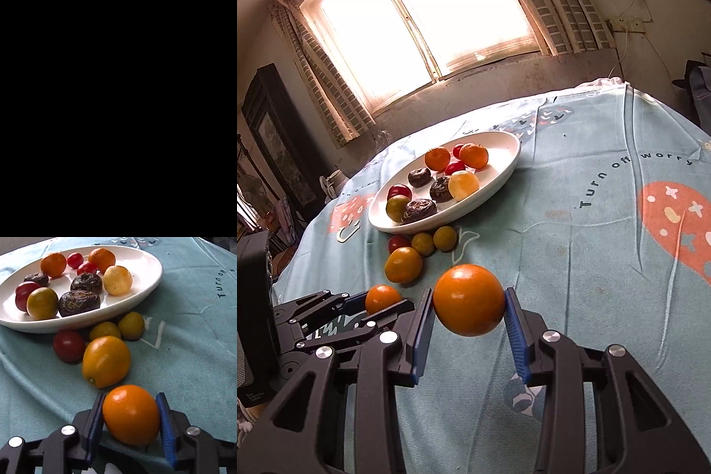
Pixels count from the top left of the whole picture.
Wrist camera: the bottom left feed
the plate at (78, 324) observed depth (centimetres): 16
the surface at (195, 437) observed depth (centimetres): 7
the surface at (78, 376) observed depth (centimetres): 15
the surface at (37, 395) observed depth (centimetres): 14
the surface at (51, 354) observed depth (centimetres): 16
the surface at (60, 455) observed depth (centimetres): 6
